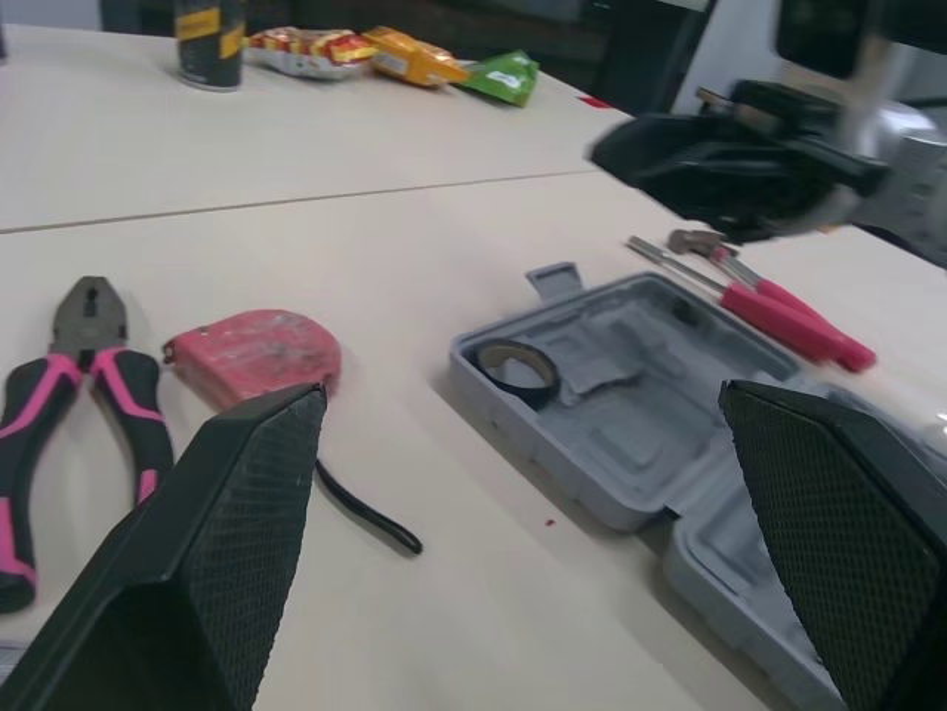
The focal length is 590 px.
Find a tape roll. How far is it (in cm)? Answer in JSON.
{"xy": [523, 390], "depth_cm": 26.4}
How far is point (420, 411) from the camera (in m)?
0.259
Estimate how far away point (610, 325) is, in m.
0.338
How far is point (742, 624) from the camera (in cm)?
19.5
